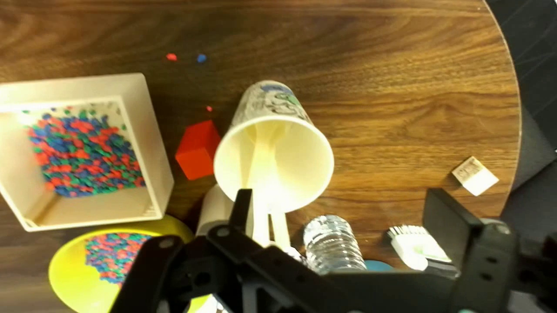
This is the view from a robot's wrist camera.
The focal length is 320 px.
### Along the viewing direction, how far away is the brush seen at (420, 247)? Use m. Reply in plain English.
The camera sees the brush seen at (420, 247) at a depth of 0.414 m.

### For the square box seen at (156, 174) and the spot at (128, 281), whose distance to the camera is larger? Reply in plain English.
Comparing how far the square box seen at (156, 174) and the spot at (128, 281) are from the camera, the farther is the square box seen at (156, 174).

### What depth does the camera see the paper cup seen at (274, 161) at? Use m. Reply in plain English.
The paper cup seen at (274, 161) appears at a camera distance of 0.275 m.

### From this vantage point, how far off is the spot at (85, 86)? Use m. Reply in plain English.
The spot at (85, 86) lies at roughly 0.275 m from the camera.

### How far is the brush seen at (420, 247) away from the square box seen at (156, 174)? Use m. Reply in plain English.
The straight-line distance between the brush seen at (420, 247) and the square box seen at (156, 174) is 0.334 m.

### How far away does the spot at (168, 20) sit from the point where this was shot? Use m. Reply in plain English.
The distance between the camera and the spot at (168, 20) comes out to 0.282 m.

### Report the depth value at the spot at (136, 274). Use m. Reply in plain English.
The distance between the camera and the spot at (136, 274) comes out to 0.093 m.

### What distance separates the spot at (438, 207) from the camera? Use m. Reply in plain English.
In this image, the depth of the spot at (438, 207) is roughly 0.145 m.

